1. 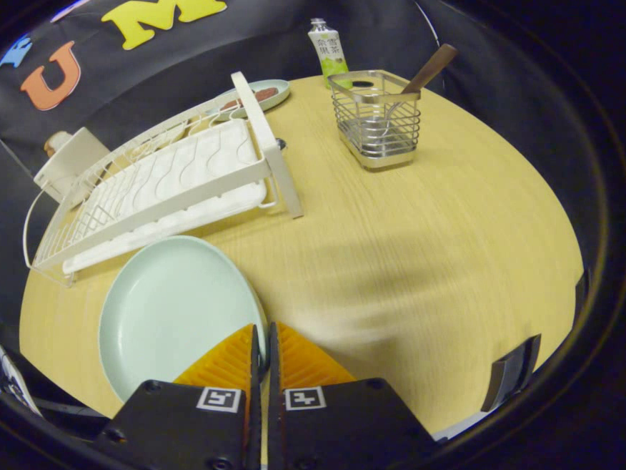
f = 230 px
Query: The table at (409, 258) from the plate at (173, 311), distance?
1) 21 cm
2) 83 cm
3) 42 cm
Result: 1
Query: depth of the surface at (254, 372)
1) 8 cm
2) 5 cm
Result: 1
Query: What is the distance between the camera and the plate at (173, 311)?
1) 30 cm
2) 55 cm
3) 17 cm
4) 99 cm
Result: 3
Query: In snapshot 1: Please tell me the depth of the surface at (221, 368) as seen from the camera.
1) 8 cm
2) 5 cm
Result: 1
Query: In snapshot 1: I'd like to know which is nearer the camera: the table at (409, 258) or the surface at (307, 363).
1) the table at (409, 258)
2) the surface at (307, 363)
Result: 2
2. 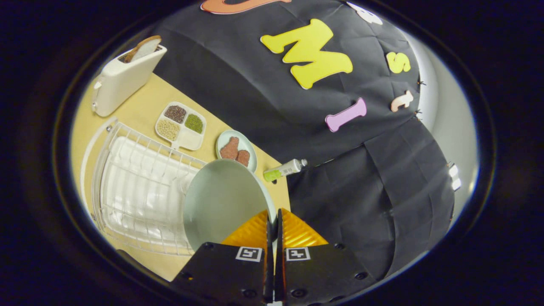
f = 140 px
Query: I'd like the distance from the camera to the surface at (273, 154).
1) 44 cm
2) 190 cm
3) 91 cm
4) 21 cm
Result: 3
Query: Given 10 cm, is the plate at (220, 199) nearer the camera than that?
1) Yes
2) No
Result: 2
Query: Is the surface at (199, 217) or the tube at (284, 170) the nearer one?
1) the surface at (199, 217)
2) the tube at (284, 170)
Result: 1
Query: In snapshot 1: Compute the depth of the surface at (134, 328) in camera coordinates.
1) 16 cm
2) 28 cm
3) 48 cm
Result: 1
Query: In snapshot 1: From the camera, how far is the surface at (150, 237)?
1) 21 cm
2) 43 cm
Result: 1
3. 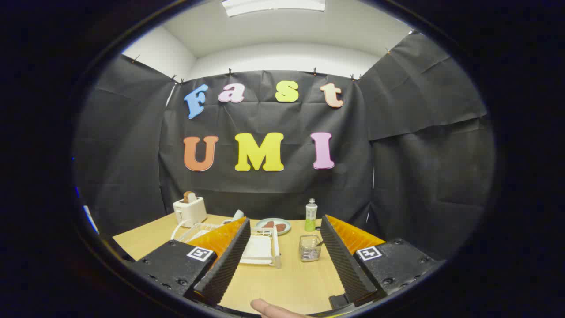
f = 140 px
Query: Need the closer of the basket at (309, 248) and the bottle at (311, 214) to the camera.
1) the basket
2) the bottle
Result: 1
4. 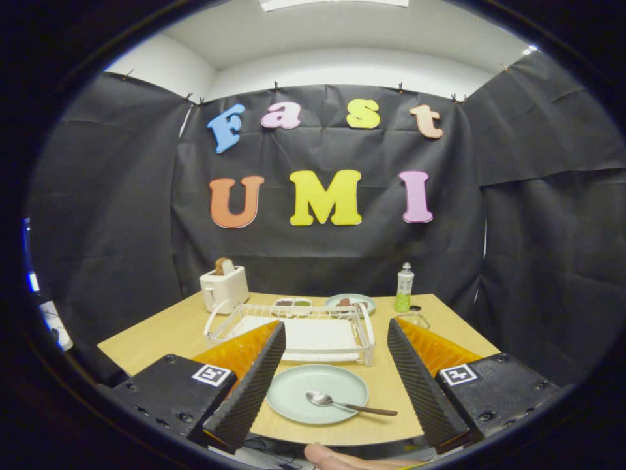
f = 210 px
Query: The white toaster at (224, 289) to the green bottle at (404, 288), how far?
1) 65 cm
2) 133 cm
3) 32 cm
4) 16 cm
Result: 1
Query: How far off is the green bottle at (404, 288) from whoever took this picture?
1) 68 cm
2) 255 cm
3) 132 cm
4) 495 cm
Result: 1
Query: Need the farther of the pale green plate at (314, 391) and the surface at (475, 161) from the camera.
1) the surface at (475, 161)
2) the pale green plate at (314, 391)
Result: 1
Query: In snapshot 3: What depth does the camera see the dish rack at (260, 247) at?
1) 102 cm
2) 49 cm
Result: 2
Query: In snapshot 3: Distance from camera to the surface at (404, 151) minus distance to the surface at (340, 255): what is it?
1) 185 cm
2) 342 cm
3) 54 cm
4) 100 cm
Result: 3
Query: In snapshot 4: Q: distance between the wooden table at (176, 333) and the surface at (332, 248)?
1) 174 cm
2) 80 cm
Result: 2
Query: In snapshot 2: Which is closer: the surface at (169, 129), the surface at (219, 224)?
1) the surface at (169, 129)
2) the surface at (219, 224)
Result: 2
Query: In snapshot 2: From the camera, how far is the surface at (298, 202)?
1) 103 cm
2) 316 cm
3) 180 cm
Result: 1
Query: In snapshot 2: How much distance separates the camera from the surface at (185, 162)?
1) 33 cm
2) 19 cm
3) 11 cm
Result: 1
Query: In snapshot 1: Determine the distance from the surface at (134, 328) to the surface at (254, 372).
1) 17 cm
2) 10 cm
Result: 1
